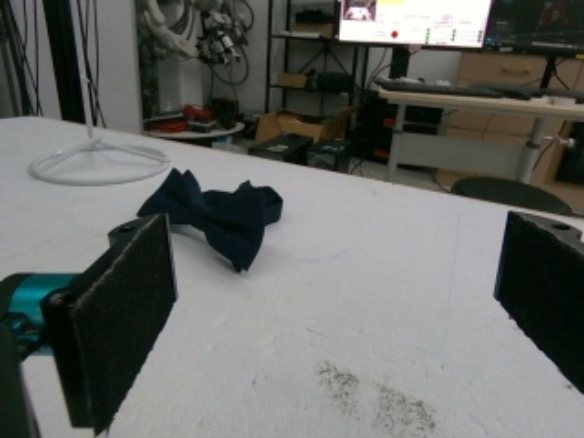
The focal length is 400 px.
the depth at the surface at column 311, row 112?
approx. 138.4 inches
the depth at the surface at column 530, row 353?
approx. 7.8 inches
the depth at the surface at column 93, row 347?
approx. 2.5 inches
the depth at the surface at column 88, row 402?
approx. 2.5 inches
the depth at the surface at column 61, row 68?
approx. 48.8 inches
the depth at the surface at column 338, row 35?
approx. 66.6 inches
